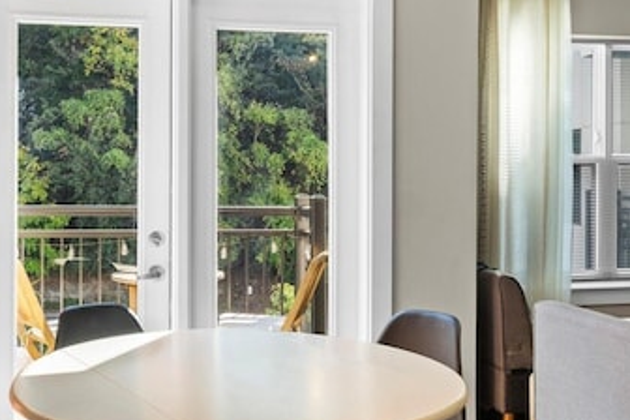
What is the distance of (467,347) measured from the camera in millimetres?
3633

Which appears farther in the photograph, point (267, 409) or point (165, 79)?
point (165, 79)

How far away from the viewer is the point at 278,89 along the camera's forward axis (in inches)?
139

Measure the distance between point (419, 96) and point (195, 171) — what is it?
3.26 ft

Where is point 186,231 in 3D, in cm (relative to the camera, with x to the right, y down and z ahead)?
(-52, 9, 331)

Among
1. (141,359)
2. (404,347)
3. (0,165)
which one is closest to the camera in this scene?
(141,359)

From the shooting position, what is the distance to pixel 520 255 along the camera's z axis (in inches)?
175

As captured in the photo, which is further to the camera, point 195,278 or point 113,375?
point 195,278

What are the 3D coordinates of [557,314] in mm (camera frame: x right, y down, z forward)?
(757, 326, 2711)

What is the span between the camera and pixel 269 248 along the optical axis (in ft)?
11.6

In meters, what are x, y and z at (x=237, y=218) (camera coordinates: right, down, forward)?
(-0.33, 0.04, 3.48)

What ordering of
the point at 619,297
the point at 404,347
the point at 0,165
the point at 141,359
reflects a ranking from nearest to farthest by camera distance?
1. the point at 141,359
2. the point at 404,347
3. the point at 0,165
4. the point at 619,297

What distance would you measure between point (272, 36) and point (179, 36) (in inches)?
16.9

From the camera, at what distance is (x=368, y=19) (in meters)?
3.50

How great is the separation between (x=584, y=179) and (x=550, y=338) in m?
2.50

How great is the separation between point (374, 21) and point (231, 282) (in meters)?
1.24

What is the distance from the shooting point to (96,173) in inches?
129

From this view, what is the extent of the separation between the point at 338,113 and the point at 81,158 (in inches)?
43.2

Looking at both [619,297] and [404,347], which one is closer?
[404,347]

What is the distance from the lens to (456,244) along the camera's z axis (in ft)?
11.9

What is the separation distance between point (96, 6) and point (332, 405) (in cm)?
221

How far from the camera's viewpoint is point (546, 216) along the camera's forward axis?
14.8 feet

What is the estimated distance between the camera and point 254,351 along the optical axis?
2114 millimetres
